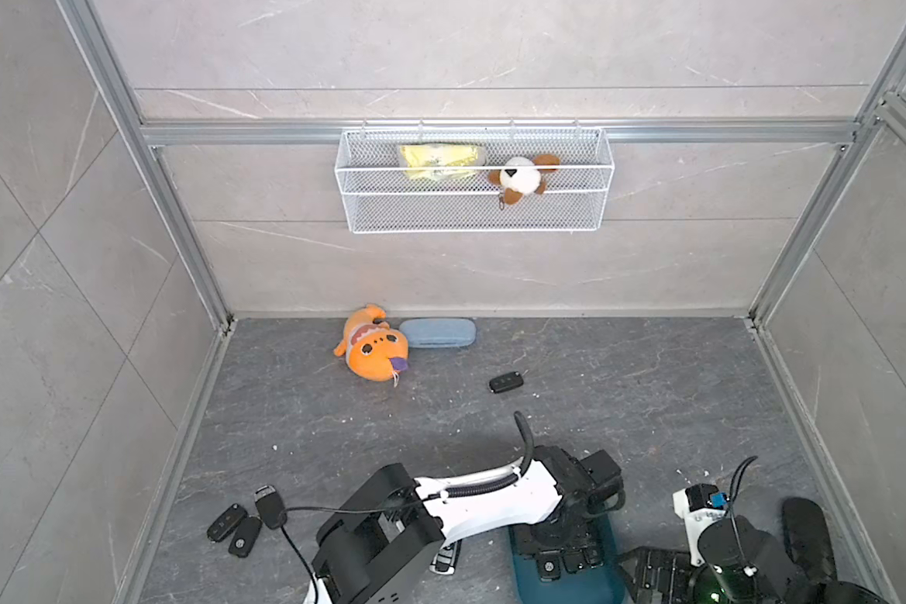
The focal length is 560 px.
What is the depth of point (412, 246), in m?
1.147
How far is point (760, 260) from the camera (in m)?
1.165
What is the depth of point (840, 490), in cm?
102.1
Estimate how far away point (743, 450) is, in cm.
101.9
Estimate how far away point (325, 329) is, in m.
1.213
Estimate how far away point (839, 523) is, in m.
0.949
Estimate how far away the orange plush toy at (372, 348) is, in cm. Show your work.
Physical size ≈ 12.0 cm
Endpoints: (350, 370), (395, 325)
Size in pixels = sqrt((395 - 350)^2 + (370 - 325)^2) = 64 px
Distance = focal length * physical size / size in pixels = 560 * 12.0 / 64 = 105.0 cm
